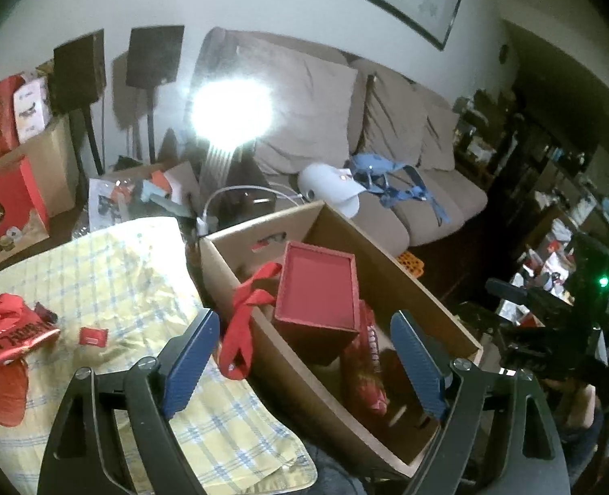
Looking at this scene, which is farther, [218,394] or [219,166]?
[219,166]

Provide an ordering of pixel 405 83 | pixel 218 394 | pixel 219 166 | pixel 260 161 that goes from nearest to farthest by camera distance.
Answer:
pixel 218 394, pixel 219 166, pixel 260 161, pixel 405 83

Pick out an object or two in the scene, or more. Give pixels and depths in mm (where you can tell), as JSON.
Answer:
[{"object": "yellow checked cloth", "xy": [124, 276], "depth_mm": 267}, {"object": "red gift bag", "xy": [318, 292], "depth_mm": 289}, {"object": "open cardboard box", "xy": [411, 280], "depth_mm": 357}, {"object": "small red packet", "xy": [92, 335]}]

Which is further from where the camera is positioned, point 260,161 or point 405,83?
point 405,83

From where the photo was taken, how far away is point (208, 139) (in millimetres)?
517

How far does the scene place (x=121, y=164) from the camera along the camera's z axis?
0.741 metres

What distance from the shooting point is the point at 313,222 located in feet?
1.521

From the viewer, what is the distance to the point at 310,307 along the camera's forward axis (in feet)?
0.889

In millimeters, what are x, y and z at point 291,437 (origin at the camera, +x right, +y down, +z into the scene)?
(-14, 198, 205)

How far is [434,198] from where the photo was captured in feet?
3.728

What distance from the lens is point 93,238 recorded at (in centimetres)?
28.5

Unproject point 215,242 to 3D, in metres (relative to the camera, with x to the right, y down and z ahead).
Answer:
(-0.120, -0.006, 0.320)

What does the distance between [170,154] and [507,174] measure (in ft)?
13.301

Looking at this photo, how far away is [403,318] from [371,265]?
0.309 m

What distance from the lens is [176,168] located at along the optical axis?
2.221 feet

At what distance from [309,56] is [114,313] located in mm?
1010

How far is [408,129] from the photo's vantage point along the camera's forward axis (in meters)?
1.188

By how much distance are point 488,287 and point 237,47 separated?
36.75 inches
